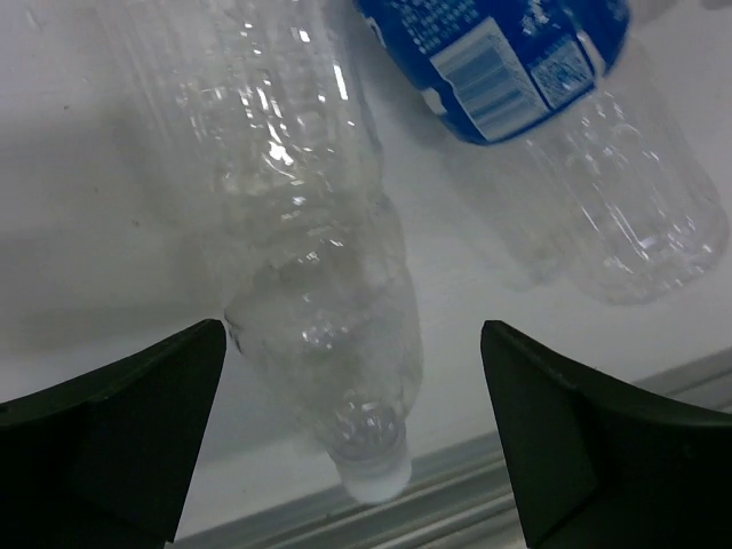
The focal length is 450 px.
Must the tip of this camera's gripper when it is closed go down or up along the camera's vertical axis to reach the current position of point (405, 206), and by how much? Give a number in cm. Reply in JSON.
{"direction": "up", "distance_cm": 4.8}

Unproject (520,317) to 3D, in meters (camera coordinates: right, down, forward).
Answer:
(0.078, 0.019, 0.230)

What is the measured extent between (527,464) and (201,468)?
0.484ft

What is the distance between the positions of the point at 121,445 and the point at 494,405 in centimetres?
9.9

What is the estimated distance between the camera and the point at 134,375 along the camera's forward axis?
9.6 centimetres

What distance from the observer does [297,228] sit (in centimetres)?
17.3

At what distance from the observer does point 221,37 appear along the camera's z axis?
0.151 metres

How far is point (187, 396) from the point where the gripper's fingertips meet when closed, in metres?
0.055

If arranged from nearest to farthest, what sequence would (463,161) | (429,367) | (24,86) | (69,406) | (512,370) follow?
(69,406), (512,370), (24,86), (463,161), (429,367)

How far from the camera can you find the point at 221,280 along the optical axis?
17.4 centimetres

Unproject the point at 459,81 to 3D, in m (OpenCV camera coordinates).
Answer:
(0.027, -0.060, 0.135)

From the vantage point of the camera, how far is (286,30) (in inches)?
6.16

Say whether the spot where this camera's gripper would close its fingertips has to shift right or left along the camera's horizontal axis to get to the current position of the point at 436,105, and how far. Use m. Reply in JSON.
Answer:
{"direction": "right", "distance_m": 0.029}

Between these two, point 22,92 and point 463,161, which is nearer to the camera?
point 22,92

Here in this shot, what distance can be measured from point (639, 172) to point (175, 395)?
23.8 centimetres

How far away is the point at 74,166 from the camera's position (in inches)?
5.81

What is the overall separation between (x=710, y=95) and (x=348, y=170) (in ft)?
0.658

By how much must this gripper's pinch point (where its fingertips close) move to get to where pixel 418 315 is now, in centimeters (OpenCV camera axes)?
(2.9, 0.0, 5.9)

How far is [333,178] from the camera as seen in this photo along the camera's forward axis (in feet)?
0.580

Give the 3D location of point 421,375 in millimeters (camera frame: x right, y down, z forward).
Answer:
(26, 47, 219)

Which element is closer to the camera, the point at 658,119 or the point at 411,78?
the point at 411,78

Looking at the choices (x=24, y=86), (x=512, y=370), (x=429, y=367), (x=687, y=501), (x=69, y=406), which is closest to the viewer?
(x=687, y=501)

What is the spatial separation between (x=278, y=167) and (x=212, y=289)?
54 millimetres

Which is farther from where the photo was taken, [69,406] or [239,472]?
[239,472]

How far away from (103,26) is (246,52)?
0.044 meters

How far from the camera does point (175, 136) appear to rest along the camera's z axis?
6.09 inches

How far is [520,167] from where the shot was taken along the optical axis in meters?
0.204
